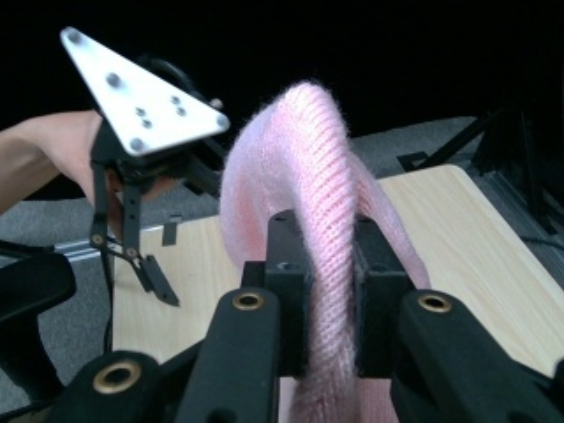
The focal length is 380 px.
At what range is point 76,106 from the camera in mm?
1051

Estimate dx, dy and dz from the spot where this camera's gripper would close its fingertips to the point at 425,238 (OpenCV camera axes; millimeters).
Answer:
(210, 35, 470)

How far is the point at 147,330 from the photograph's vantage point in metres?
0.500

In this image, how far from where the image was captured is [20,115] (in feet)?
3.348

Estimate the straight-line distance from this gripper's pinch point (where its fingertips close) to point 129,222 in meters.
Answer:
0.172

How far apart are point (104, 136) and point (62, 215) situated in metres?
1.437

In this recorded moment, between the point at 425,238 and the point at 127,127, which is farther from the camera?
the point at 425,238

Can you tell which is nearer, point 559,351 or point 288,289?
point 288,289

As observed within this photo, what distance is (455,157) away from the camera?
1644 mm

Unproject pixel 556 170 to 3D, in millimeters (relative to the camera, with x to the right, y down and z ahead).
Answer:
(992, -150, 1382)

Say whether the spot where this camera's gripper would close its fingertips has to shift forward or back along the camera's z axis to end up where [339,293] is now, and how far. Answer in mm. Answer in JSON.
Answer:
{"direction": "back", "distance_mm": 32}

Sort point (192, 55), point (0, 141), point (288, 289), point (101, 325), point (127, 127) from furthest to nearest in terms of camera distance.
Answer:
point (101, 325)
point (192, 55)
point (0, 141)
point (127, 127)
point (288, 289)

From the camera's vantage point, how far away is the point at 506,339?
18.85 inches

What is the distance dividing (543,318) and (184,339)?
1.529 ft

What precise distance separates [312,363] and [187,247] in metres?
0.526

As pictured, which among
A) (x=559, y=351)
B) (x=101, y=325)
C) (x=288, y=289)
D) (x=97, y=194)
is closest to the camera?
(x=288, y=289)

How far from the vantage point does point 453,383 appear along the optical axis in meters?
0.050

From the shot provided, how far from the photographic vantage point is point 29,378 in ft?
2.000

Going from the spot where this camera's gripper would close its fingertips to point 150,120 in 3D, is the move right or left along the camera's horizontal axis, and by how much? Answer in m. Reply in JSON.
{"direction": "left", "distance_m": 0.078}

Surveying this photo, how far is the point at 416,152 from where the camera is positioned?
5.111 ft

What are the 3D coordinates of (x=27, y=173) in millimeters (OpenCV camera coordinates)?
(-218, -33, 325)

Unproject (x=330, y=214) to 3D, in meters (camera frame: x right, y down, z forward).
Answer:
(0.011, 0.001, 0.084)

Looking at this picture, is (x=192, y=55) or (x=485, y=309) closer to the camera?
(x=485, y=309)

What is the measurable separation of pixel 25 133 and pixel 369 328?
0.323m

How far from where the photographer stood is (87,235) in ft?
4.600

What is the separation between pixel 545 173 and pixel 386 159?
57.9 cm

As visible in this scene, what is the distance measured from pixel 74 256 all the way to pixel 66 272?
0.940m
